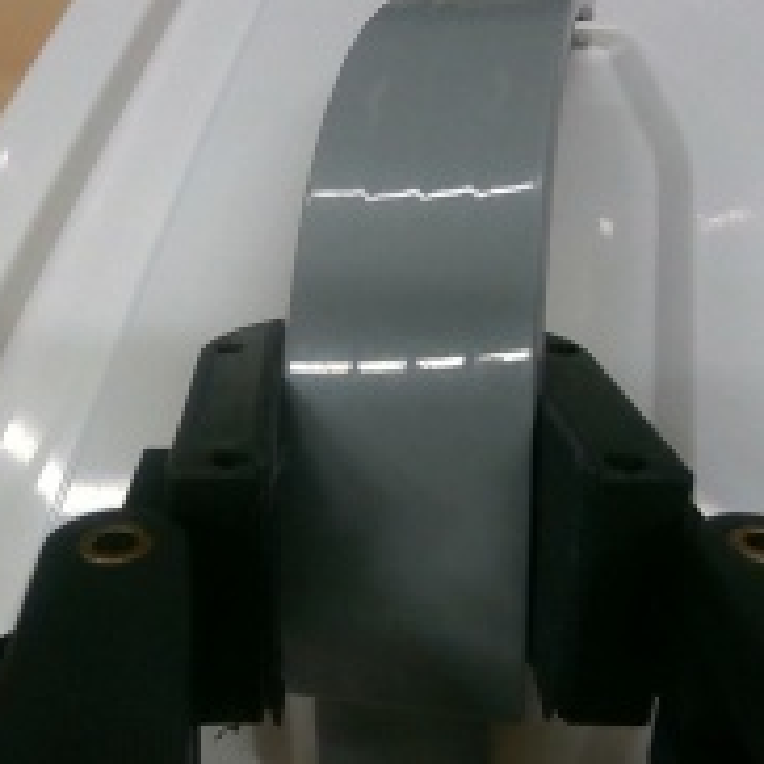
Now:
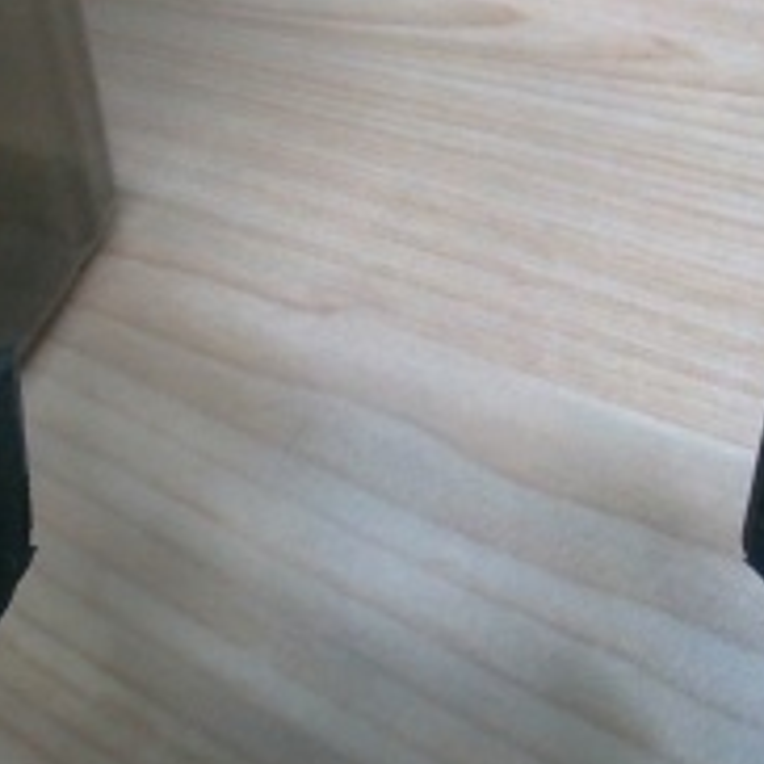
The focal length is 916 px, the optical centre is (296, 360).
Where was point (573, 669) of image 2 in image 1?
out of view
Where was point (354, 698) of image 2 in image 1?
out of view
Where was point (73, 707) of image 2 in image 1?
out of view
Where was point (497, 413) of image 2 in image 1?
out of view
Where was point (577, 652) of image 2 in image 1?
out of view
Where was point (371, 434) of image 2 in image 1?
out of view
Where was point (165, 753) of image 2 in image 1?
out of view
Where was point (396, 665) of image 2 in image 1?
out of view
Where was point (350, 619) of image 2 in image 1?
out of view
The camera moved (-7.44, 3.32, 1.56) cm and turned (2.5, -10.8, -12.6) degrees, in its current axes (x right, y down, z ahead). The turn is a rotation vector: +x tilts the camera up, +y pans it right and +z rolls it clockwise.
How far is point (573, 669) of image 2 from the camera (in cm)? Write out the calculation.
Match in image 1: out of view, so can't triangulate
Depth by eye ≈ 12.0 cm
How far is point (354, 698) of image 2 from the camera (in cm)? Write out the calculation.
Match in image 1: out of view, so can't triangulate
Depth by eye ≈ 12.1 cm
